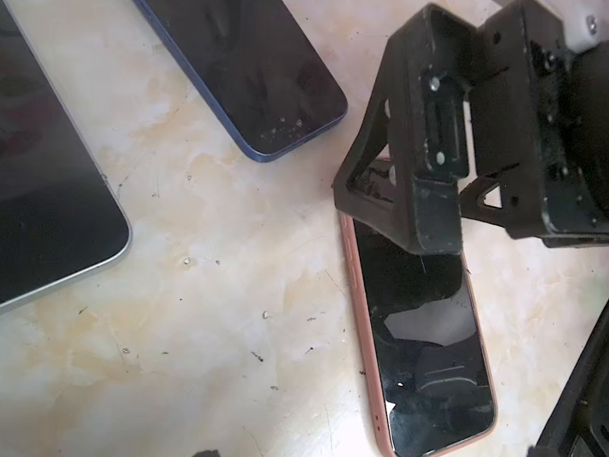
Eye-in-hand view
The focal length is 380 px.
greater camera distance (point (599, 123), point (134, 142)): point (134, 142)
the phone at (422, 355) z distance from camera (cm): 18.7
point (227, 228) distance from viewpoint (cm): 18.4
